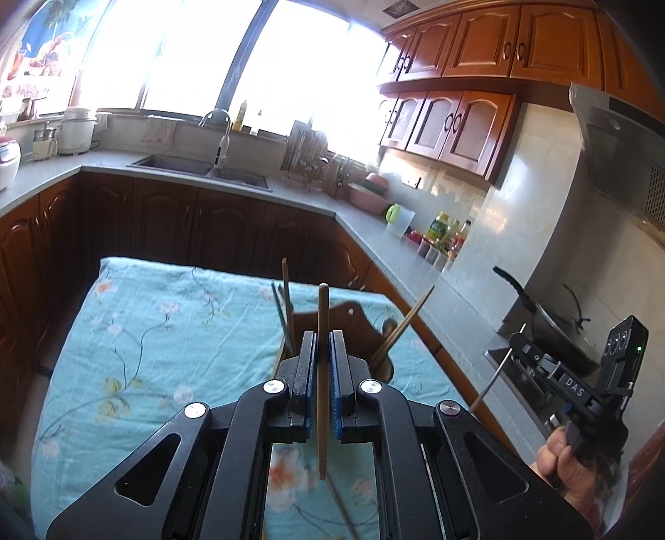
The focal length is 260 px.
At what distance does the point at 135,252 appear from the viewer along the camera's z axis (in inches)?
43.02

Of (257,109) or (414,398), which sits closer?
(414,398)

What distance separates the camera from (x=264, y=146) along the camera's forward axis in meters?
1.488

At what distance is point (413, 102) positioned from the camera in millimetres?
1199

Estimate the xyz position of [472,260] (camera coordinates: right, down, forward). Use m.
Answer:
(0.593, -0.048, 0.871)

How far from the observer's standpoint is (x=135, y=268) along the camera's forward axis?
461mm

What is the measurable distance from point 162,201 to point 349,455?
4.030 feet

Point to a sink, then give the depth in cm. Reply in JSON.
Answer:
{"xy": [199, 165], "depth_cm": 133.5}

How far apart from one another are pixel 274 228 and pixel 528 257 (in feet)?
3.712

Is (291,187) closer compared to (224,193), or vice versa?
(224,193)

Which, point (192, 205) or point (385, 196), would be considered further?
point (385, 196)

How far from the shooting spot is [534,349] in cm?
17.2

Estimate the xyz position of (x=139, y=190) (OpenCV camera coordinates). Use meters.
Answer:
(-0.854, -0.389, 0.949)

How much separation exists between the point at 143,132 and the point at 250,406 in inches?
72.63

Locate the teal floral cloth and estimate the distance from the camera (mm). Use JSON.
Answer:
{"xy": [145, 332], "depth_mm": 351}

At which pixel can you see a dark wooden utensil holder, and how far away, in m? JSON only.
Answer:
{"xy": [347, 317], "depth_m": 0.328}

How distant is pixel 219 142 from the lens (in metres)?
1.394

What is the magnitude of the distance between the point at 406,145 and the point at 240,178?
3.089 feet

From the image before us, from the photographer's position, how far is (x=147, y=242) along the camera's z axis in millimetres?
1093

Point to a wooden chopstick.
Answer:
(322,394)

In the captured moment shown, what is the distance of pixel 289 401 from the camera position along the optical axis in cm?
7.7
